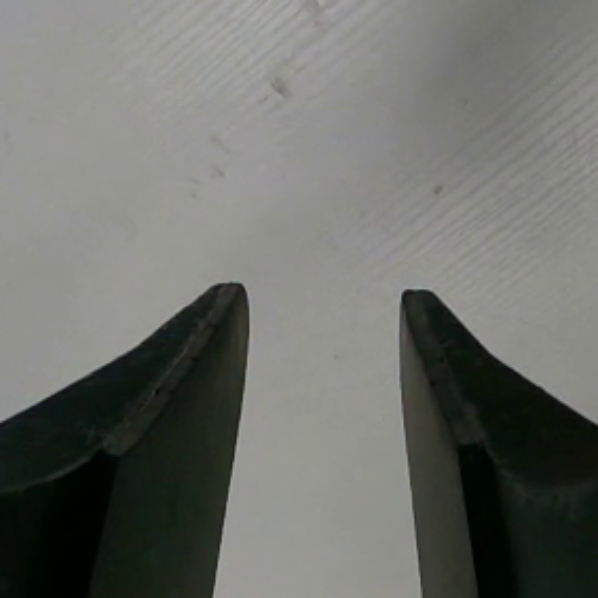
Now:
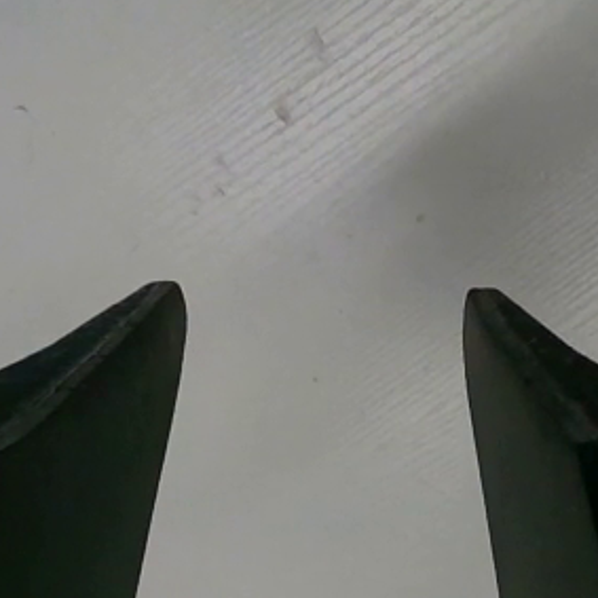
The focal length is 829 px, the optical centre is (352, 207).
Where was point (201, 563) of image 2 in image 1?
[235, 532]
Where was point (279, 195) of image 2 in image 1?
[284, 173]
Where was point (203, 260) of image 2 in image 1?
[210, 245]
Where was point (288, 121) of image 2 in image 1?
[286, 94]
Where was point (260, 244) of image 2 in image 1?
[267, 225]
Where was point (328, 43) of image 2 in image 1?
[324, 5]
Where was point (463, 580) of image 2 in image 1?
hidden
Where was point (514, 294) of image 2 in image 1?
[542, 264]
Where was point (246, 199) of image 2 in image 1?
[247, 180]
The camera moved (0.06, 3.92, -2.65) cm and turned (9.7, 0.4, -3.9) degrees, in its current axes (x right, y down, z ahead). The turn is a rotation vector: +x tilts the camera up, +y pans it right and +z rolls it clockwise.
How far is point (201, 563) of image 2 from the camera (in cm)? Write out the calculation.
Match in image 1: (235, 532)
Lens distortion: small
Without the rotation = (235, 532) rotated by (-9.7, -0.4, 3.9) degrees = (190, 698)
Disparity in y = 698 - 563 = 135 px
Pixels from centre = 698 - 207 = 491 px
Depth = (focal length · move down - pixels from centre · move ahead) / disparity = (829 · 3.92 - 491 · (-2.65)) / 135 = (3249.68 - (-1301.15)) / 135 = 4550.83 / 135 = 33.7 cm
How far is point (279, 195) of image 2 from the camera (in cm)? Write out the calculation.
Match in image 1: (284, 173)
Lens distortion: small
Without the rotation = (284, 173) rotated by (-9.7, -0.4, 3.9) degrees = (275, 309)
Disparity in y = 309 - 195 = 114 px
Pixels from centre = 309 - 207 = 102 px
Depth = (focal length · move down - pixels from centre · move ahead) / disparity = (829 · 3.92 - 102 · (-2.65)) / 114 = (3249.68 - (-270.3)) / 114 = 3519.98 / 114 = 30.9 cm
